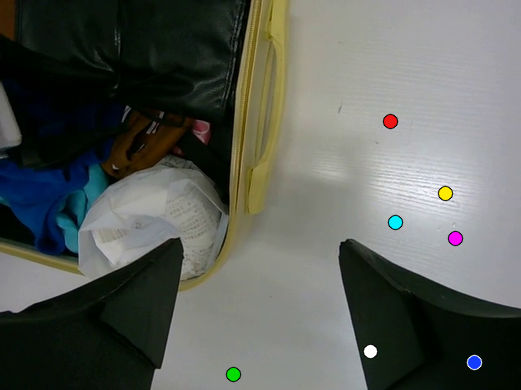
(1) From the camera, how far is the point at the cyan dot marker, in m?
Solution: 0.364m.
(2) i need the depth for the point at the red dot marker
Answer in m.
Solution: 0.355m.
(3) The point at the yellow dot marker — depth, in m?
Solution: 0.349m.
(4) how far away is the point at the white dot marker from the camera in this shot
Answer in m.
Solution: 0.107m.
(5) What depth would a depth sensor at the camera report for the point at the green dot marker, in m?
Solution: 0.434m.
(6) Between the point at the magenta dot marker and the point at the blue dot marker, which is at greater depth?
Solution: The point at the magenta dot marker.
